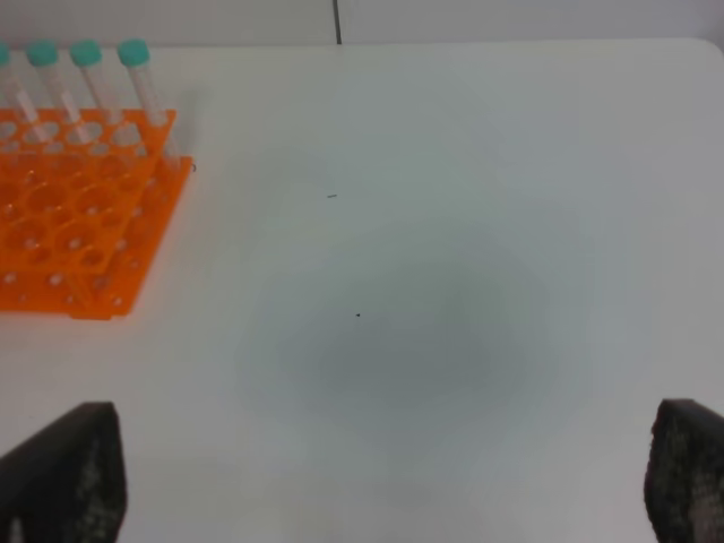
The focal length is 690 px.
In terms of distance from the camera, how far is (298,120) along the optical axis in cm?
46.9

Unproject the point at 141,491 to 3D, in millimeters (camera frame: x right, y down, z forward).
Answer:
(-95, 93, 296)

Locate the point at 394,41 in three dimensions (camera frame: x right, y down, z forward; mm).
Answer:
(23, -181, 543)

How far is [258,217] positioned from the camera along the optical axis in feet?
1.333

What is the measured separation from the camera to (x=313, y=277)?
1.232 feet

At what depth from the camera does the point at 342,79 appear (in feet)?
1.646

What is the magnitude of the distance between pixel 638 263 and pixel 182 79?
1.092 feet

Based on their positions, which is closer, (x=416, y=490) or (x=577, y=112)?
(x=416, y=490)

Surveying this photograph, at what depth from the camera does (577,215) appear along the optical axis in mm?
411

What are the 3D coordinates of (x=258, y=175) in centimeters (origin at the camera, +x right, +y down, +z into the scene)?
(-6.6, -6.0, 43.1)

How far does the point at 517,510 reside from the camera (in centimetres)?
29.2

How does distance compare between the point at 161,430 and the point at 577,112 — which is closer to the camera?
the point at 161,430

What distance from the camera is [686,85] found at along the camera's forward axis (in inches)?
19.83

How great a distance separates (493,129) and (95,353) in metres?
0.285

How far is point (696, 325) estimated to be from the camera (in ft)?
1.177

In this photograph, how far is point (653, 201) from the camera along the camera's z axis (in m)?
0.420

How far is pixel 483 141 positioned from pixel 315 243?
142mm

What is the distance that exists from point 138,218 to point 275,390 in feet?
0.456

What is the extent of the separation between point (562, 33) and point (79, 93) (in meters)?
0.368

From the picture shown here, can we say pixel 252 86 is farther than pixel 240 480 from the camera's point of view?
Yes

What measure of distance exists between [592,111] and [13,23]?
1.477 ft
